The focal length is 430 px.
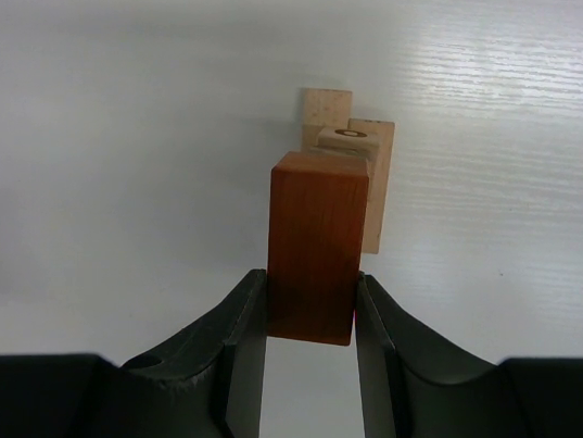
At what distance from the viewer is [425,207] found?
245mm

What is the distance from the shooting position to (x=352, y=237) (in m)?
0.13

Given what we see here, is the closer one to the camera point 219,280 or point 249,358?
point 249,358

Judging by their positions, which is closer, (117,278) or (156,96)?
(156,96)

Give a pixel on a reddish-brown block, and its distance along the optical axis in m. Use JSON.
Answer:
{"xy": [318, 239], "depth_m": 0.134}

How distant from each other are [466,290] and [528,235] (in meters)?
0.05

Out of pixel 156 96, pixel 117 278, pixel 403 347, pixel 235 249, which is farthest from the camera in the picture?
pixel 117 278

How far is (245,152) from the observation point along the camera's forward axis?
25.5 centimetres

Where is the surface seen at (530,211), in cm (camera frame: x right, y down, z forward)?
(13.6, -0.4, 23.4)

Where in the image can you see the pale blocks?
(371,173)

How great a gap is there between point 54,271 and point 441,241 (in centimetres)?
26.5

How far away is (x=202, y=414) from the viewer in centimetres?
6.3

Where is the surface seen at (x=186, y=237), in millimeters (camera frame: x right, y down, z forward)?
(-68, 12, 281)

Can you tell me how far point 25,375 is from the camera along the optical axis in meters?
0.03

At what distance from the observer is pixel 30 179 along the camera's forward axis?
0.29 metres

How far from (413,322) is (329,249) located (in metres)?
0.04

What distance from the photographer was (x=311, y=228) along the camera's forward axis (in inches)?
5.24

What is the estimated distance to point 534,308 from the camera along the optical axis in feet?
0.82

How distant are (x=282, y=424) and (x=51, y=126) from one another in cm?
25.8
